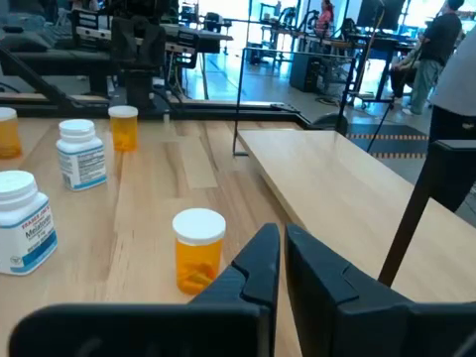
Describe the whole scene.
Several orange and white pill bottles with white lids stand on a light wooden tabletop, with the black fingers of a gripper in the foreground. Behind the table is a busy indoor space with equipment, large windows and people in the background.
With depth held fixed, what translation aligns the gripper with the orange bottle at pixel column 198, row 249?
Go 56 millimeters to the left and 88 millimeters down.
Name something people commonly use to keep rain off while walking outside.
An umbrella
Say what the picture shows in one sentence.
A black gripper is positioned over a wooden table with orange and white medicine bottles on it, in a room full of equipment.
